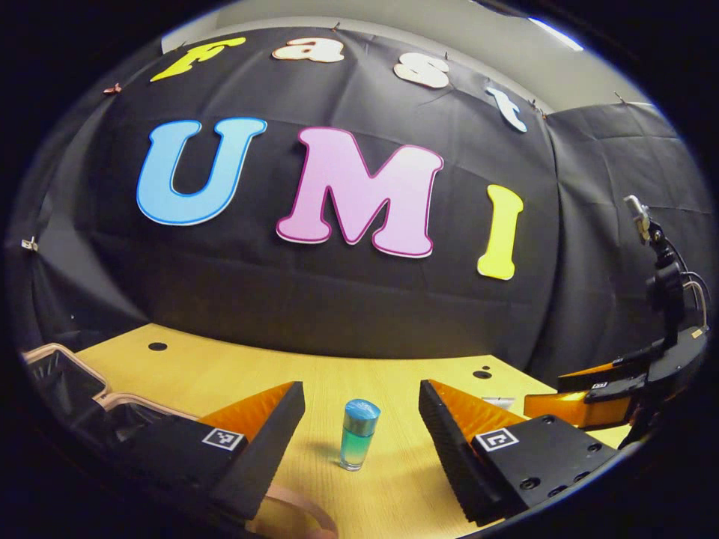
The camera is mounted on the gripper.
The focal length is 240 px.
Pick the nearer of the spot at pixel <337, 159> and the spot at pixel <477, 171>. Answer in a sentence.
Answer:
In the depth comparison of the spot at pixel <337, 159> and the spot at pixel <477, 171>, the closer one is the spot at pixel <337, 159>.
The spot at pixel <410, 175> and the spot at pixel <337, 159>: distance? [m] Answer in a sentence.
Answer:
From the spot at pixel <410, 175> to the spot at pixel <337, 159> it is 0.178m.
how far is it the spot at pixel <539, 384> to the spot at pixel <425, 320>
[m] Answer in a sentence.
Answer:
A string stretched from the spot at pixel <539, 384> to the spot at pixel <425, 320> would measure 0.406m.
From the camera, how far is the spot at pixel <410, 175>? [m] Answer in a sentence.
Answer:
The distance between the lens and the spot at pixel <410, 175> is 0.534m.
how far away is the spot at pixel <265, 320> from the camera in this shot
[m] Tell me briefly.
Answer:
The camera depth at the spot at pixel <265, 320> is 0.558m.
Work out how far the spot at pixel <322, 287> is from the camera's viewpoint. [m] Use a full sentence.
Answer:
The distance between the camera and the spot at pixel <322, 287> comes out to 0.552m.
